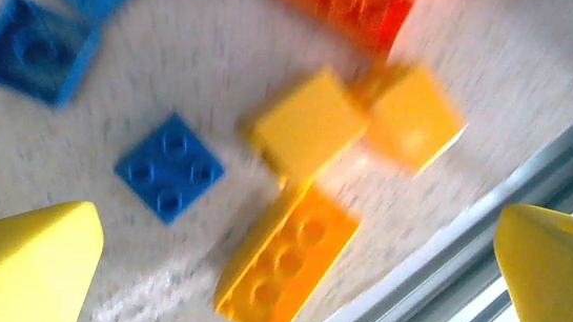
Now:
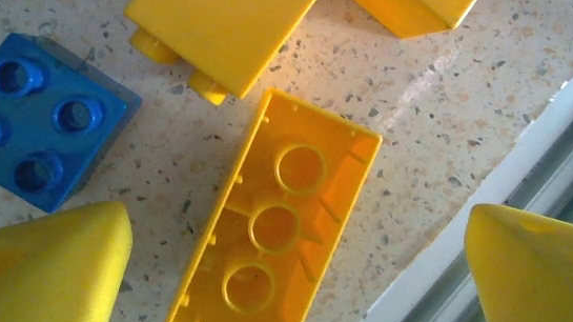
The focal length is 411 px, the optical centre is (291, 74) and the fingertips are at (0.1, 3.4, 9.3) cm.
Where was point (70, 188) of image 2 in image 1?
[181, 213]
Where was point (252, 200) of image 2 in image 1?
[280, 244]
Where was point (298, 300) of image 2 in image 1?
[291, 308]
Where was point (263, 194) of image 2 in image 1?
[286, 241]
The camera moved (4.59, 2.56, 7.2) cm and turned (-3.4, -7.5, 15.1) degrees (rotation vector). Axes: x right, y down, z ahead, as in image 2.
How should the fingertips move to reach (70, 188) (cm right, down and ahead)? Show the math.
In image 1: (181, 213)
Lens distortion: small
Corrected for the turn = (181, 213) rotated by (3.4, 7.5, -15.1) degrees = (273, 200)
Disparity in x = 273 - 70 = 203 px
Pixels from centre = 273 - 291 = -18 px
Depth = (focal length × move right - pixels from centre × move ahead) / disparity = (411 × 4.59 - (-18) × 7.2) / 203 = (1886.49 - (-129.6)) / 203 = 2016.09 / 203 = 9.9 cm
Right of the camera = (x - centre x) × depth / focal length = (70 - 291) × 9.9 / 411 = -5.3 cm
Down from the camera = (y - centre y) × depth / focal length = (188 - 74) × 9.9 / 411 = 2.7 cm
From the fingertips = (right, down, depth) - fingertips = (-5.3, 2.7, 9.9) - (0.1, 3.4, 9.3) = (-5.4, -0.7, 0.6) cm
Is that point where the fingertips would close? no
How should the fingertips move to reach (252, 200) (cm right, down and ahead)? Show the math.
In image 1: (280, 244)
Lens distortion: small
Corrected for the turn = (280, 244) rotated by (3.4, 7.5, -15.1) degrees = (374, 208)
Disparity in x = 374 - 252 = 122 px
Pixels from centre = 374 - 291 = 83 px
Depth = (focal length × move right - pixels from centre × move ahead) / disparity = (411 × 4.59 - 83 × 7.2) / 122 = (1886.49 - 597.6) / 122 = 1288.89 / 122 = 10.6 cm
Right of the camera = (x - centre x) × depth / focal length = (252 - 291) × 10.6 / 411 = -1.0 cm
Down from the camera = (y - centre y) × depth / focal length = (200 - 74) × 10.6 / 411 = 3.2 cm
From the fingertips = (right, down, depth) - fingertips = (-1.0, 3.2, 10.6) - (0.1, 3.4, 9.3) = (-1.1, -0.2, 1.3) cm
Is that point where the fingertips would close? maybe
